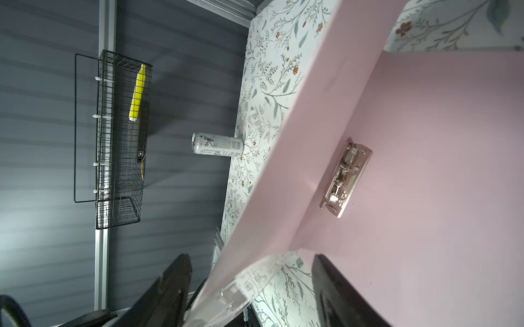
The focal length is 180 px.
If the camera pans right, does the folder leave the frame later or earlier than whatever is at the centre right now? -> Later
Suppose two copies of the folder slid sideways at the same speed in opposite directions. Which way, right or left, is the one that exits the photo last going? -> Left
